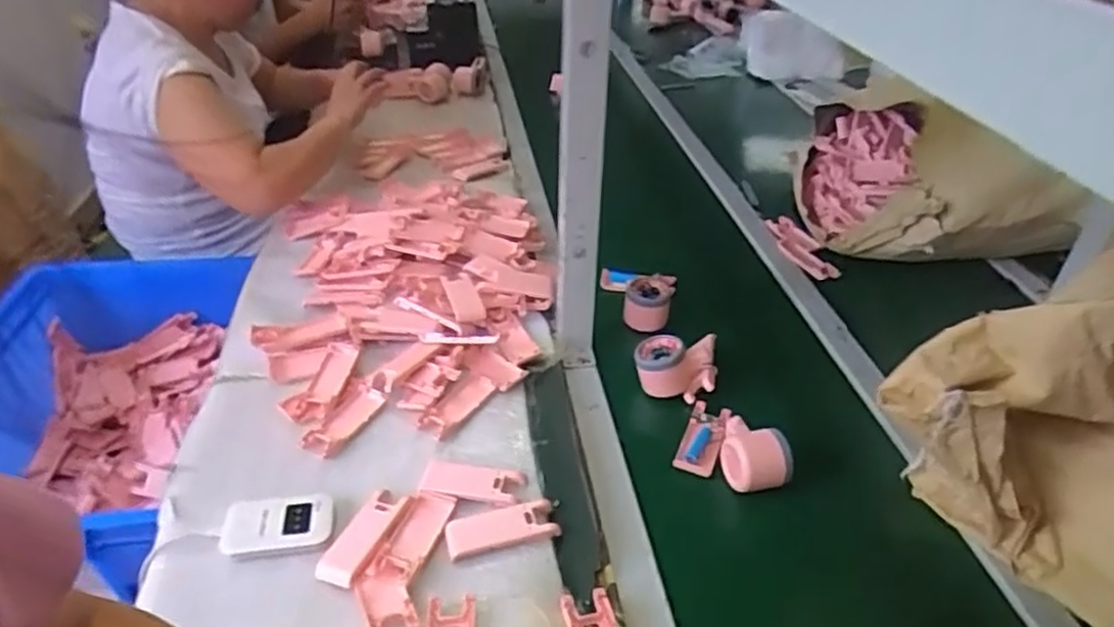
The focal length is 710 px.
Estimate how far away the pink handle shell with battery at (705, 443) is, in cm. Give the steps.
Edge pixels: (704, 401), (680, 470)
Actual size: about 8.0 cm
Size in the image = sqrt((704 - 680)^2 + (470 - 401)^2) = 73 px
Depth = focal length * actual size / size in the image = 710 * 8.0 / 73 = 77.8 cm
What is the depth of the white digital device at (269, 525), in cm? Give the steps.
Edge pixels: (221, 530), (334, 519)
Actual size: about 10.6 cm
Size in the image = sqrt((334 - 221)^2 + (530 - 519)^2) = 114 px
Depth = focal length * actual size / size in the image = 710 * 10.6 / 114 = 66.0 cm
